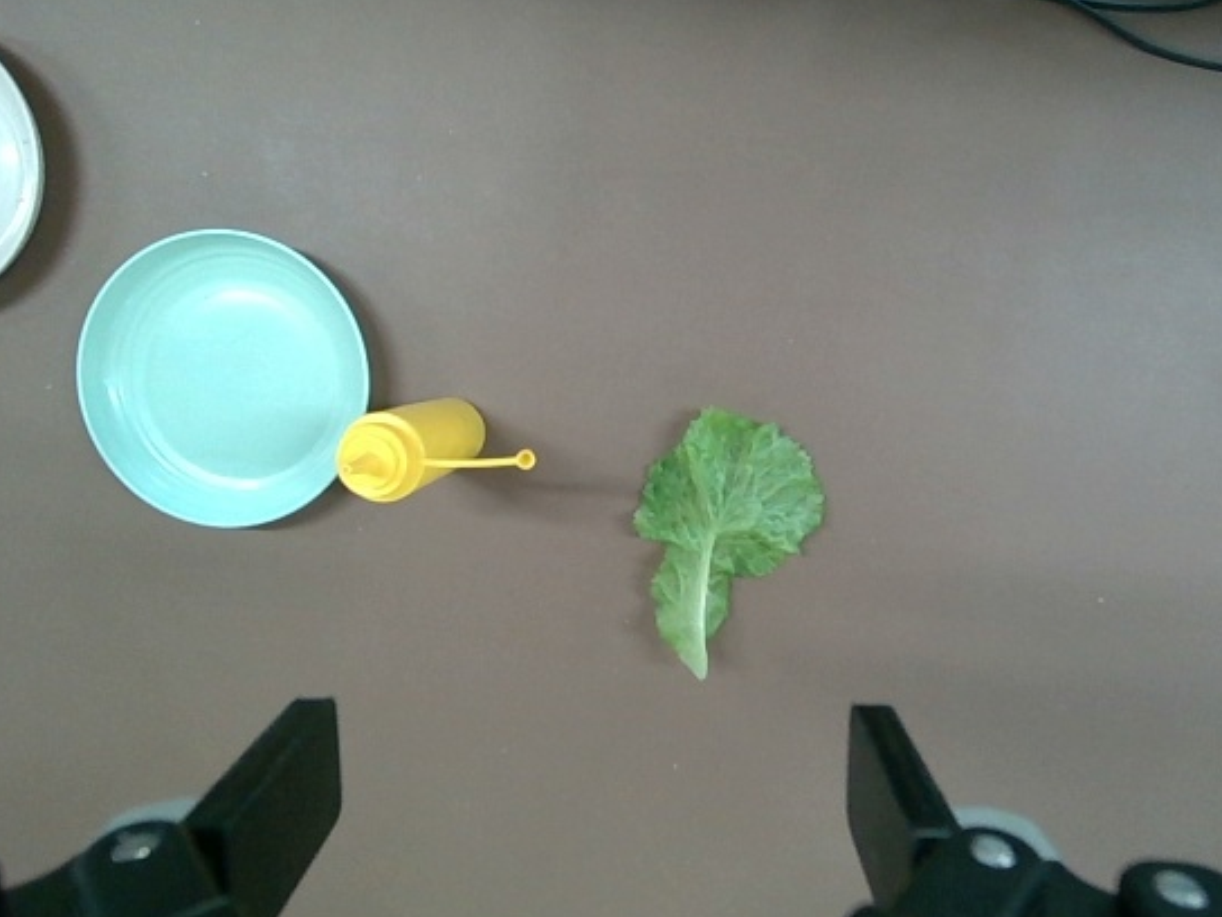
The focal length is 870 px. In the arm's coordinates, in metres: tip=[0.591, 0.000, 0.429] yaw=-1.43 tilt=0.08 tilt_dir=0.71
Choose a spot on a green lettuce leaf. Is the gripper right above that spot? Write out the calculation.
Green lettuce leaf: pixel (731, 504)
Spot straight below the gripper: (664, 463)
Gap right in the image ≈ 0.045 m
Gap up in the image ≈ -0.027 m
Image right, in the arm's axes = (cos(yaw), sin(yaw)) = (cos(-1.43), sin(-1.43)) = (0.140, -0.990)
Image up, in the arm's axes = (-sin(yaw), cos(yaw)) = (0.990, 0.140)
Move = gap right × image right + gap up × image up = 0.045 × (0.140, -0.990) + (-0.027) × (0.990, 0.140) = (-0.020, -0.048) m
Goal = tip + move = (0.591, 0.000) + (-0.020, -0.048) = (0.571, -0.048) m
Distance to move = √((-0.020)² + (-0.048)²) = 0.052 m
Lined up (within 0.02 m)? 0.052 ≥ 0.02, so no
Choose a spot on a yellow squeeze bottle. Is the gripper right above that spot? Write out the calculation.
Yellow squeeze bottle: pixel (396, 450)
Spot straight below the gripper: (664, 463)
Gap right in the image ≈ -0.133 m
Gap up in the image ≈ 0.025 m
Image right, in the arm's axes = (cos(yaw), sin(yaw)) = (cos(-1.43), sin(-1.43)) = (0.140, -0.990)
Image up, in the arm's axes = (-sin(yaw), cos(yaw)) = (0.990, 0.140)
Move = gap right × image right + gap up × image up = -0.133 × (0.140, -0.990) + 0.025 × (0.990, 0.140) = (0.006, 0.135) m
Goal = tip + move = (0.591, 0.000) + (0.006, 0.135) = (0.597, 0.135) m
Distance to move = √(0.006² + 0.135²) = 0.135 m
Lined up (within 0.02 m)? 0.135 ≥ 0.02, so no
